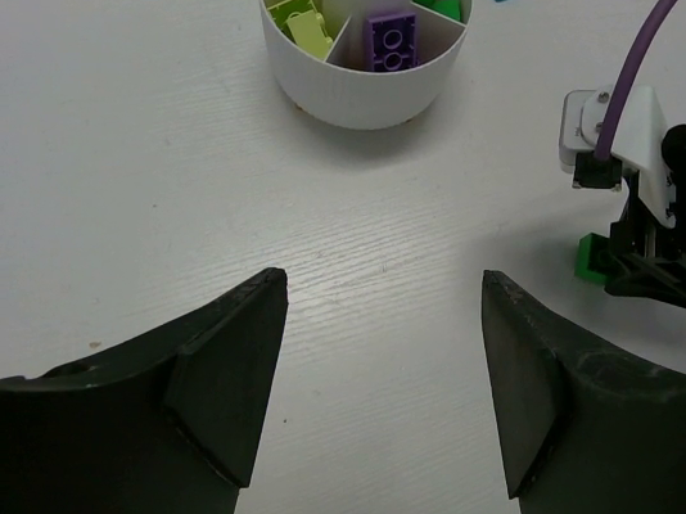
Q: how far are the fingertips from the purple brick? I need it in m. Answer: 0.230 meters
